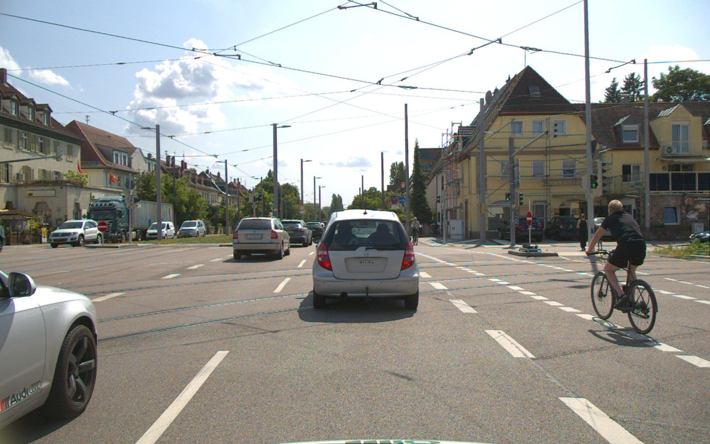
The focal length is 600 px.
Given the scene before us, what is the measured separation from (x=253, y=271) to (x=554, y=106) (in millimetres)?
34270

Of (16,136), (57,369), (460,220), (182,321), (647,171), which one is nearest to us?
(57,369)

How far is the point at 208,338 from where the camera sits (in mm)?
7338

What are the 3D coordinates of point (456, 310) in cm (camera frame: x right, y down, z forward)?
(158, 144, 983)

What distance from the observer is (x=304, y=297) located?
11227mm

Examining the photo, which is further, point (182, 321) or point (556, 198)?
point (556, 198)

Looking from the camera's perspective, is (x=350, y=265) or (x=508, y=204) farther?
(x=508, y=204)

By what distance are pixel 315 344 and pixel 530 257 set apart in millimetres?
16834

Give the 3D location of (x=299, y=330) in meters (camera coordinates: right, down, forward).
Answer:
(-0.81, 1.42, 7.90)

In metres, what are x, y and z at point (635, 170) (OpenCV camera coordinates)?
(20.80, -3.48, 45.18)

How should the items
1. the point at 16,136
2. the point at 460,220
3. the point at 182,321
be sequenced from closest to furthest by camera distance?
the point at 182,321
the point at 460,220
the point at 16,136

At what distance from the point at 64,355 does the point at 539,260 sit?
1899cm

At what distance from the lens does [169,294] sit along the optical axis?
38.1 ft

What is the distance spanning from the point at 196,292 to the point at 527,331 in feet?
22.5

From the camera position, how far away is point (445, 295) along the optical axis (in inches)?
455

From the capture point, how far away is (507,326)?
8.45m

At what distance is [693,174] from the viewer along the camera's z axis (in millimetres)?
39707

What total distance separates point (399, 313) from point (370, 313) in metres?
0.46

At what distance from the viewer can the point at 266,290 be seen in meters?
12.4

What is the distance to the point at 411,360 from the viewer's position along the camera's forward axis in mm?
6360

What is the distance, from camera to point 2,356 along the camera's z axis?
11.4 ft

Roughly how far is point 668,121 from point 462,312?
136 feet

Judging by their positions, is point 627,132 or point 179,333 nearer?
point 179,333
